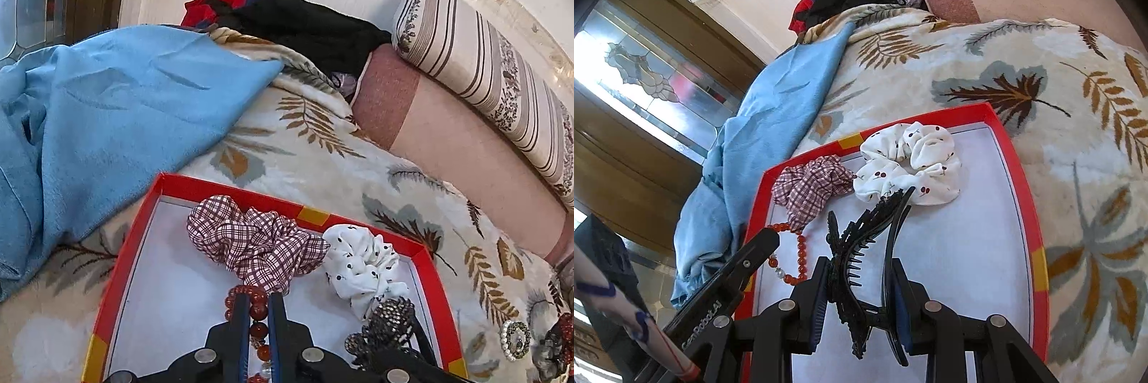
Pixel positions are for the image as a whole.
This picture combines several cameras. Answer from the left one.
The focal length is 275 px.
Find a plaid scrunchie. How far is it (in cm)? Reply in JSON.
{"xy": [256, 244], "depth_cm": 16.6}
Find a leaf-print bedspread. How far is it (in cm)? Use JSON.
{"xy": [306, 154], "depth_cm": 33.4}
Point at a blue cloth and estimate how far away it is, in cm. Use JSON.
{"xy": [61, 133], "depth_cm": 17.6}
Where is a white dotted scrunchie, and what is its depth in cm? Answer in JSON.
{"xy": [364, 266], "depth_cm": 18.9}
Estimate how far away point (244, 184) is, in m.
0.26
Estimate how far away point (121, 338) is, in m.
0.13
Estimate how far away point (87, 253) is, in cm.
16.5
